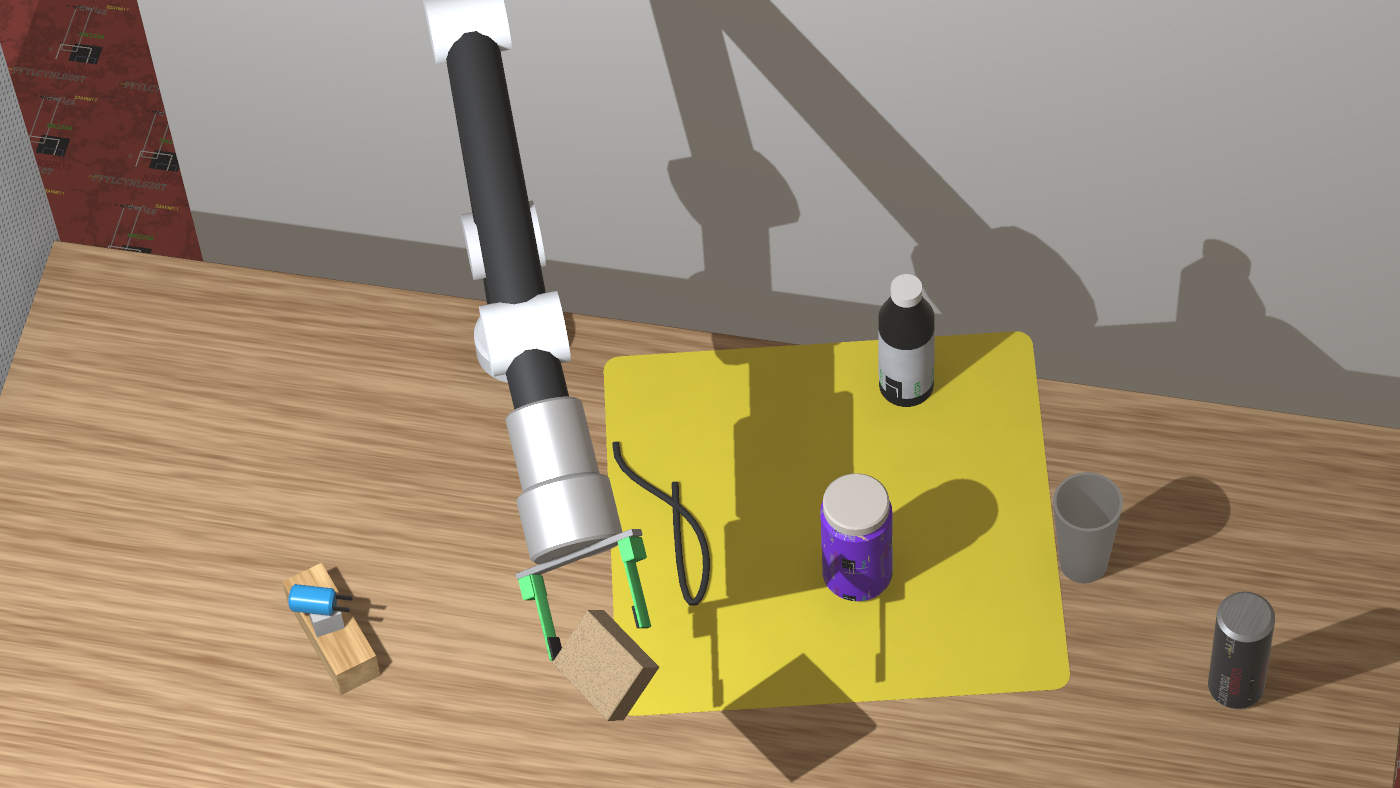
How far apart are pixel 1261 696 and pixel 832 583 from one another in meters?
0.42

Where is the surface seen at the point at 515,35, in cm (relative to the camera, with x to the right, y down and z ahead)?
(-19.6, -38.1, 424.9)

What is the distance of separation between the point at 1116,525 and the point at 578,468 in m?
0.56

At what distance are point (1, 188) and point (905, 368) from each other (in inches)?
35.43

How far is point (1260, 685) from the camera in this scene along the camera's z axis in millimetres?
3712

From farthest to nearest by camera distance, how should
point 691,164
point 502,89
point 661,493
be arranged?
point 691,164 → point 661,493 → point 502,89

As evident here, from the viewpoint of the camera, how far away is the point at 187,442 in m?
3.95

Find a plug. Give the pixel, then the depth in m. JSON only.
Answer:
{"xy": [315, 600], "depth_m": 3.743}

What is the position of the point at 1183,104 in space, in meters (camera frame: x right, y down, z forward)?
(0.499, -0.299, 4.123)

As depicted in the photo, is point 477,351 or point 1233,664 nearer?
point 1233,664

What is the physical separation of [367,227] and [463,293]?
150 mm

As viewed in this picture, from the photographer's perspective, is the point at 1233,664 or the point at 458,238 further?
the point at 458,238

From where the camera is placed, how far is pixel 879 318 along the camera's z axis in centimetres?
385.4

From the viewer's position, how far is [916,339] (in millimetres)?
3842

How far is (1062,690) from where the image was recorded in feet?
12.33

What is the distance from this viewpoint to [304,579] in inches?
150.21

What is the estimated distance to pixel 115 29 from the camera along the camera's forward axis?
206.02 inches

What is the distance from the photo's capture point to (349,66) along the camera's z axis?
4355mm
